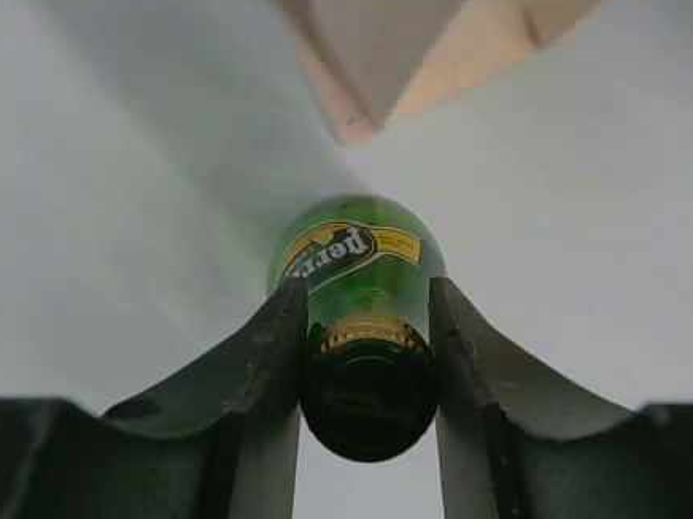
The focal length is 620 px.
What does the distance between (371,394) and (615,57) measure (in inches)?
12.00

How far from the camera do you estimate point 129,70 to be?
0.337 m

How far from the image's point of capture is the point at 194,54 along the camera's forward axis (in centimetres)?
33.8

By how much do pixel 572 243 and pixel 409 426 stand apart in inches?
10.10

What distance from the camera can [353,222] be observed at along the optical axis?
0.635 ft

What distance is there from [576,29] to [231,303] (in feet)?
0.821

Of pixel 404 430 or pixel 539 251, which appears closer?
pixel 404 430

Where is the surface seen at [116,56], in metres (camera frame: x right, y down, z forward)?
(-0.125, -0.111, 0.337)

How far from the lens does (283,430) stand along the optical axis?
11.6cm

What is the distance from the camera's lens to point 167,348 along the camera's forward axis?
34.4 cm

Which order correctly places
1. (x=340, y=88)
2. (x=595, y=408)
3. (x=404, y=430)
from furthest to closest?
(x=340, y=88) → (x=404, y=430) → (x=595, y=408)

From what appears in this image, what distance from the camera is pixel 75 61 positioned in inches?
13.24

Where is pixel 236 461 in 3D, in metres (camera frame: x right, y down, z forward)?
(-0.013, 0.025, 0.078)

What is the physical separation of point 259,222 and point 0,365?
0.156 meters

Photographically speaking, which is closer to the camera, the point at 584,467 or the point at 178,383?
the point at 584,467

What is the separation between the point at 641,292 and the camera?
1.153 feet

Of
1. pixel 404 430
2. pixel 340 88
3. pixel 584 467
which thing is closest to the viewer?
pixel 584 467

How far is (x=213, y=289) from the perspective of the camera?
34.4cm

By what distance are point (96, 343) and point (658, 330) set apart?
12.40 inches

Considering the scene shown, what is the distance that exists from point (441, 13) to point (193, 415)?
12.4 centimetres

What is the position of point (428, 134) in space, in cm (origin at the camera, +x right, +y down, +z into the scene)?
(4.6, -7.1, 34.4)

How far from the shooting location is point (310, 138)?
1.122 feet
